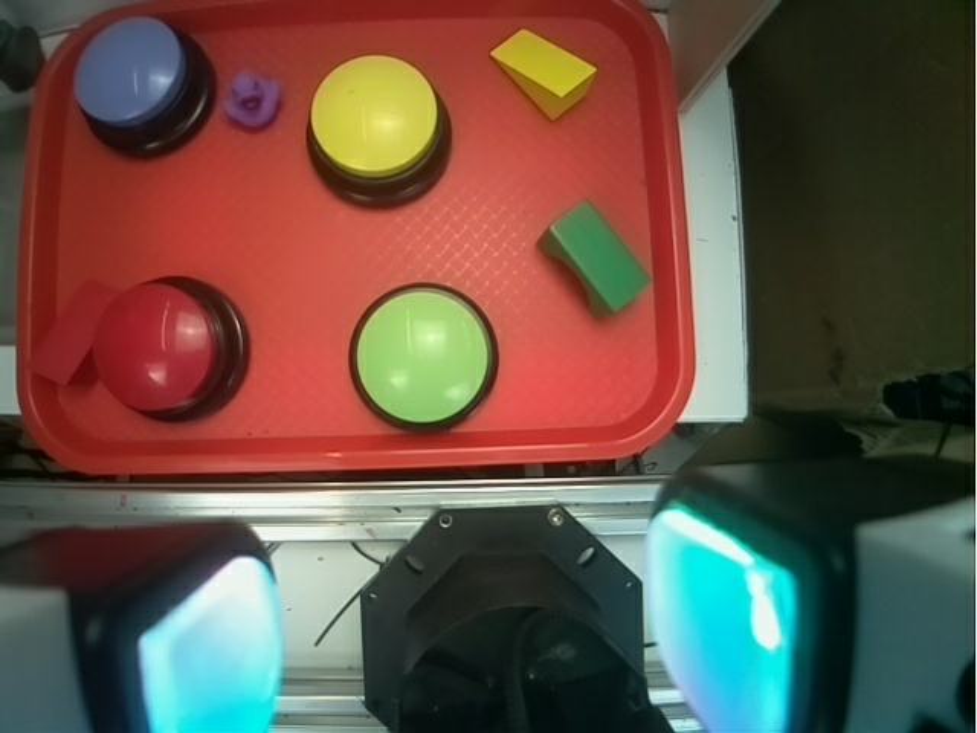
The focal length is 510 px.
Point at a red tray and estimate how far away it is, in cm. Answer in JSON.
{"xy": [506, 442], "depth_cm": 30.7}
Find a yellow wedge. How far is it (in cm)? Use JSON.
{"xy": [547, 71], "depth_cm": 31.7}
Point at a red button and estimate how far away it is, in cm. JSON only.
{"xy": [159, 347], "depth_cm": 28.1}
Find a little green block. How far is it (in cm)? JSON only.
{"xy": [594, 258], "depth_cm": 30.4}
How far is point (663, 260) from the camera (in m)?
0.32
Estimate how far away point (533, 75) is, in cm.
31.7
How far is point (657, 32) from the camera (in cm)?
32.1
